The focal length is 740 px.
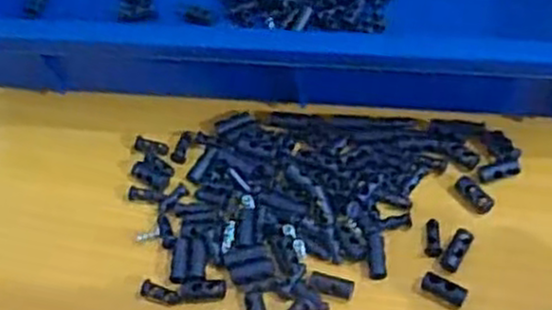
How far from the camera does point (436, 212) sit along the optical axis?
0.327 metres

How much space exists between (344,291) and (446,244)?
1.88 inches

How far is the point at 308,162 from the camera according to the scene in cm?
34.2

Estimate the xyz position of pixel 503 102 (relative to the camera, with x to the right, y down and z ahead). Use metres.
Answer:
(0.102, -0.023, 0.327)

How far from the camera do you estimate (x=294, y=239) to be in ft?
1.060

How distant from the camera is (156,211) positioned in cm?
34.7

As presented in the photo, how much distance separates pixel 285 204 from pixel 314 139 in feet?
0.120

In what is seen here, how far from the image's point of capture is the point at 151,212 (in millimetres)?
348

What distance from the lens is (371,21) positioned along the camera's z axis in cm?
38.7

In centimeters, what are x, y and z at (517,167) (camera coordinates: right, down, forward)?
(10.9, 0.5, 33.0)

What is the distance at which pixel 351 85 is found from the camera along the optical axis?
0.342m

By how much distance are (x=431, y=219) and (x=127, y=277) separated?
0.134m

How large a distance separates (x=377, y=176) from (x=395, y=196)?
12 millimetres

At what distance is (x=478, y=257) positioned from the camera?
31.4 cm

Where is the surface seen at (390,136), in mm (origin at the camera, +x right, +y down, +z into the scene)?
(54, -9, 347)

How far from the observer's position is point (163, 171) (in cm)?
35.9

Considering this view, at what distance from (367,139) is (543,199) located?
0.083 m

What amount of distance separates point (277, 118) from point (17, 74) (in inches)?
5.13
